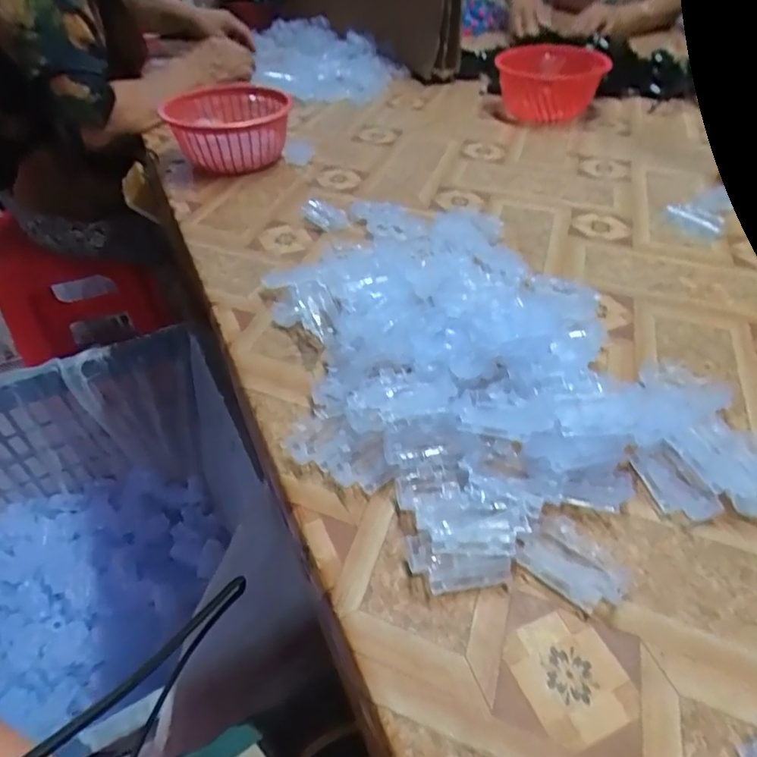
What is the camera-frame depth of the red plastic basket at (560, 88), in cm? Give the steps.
Edge pixels: (495, 66), (611, 66)
Actual span across the view ≈ 19.9 cm
Span in pixels = 611 − 495 = 116 px
Focal length ≈ 540 px
Depth = focal length × actual span ÷ span in pixels = 540 × 19.9 ÷ 116 = 92.6 cm
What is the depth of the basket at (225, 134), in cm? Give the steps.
Edge pixels: (160, 114), (288, 114)
Actual span across the view ≈ 19.4 cm
Span in pixels = 288 − 160 = 128 px
Depth = focal length × actual span ÷ span in pixels = 540 × 19.4 ÷ 128 = 81.8 cm
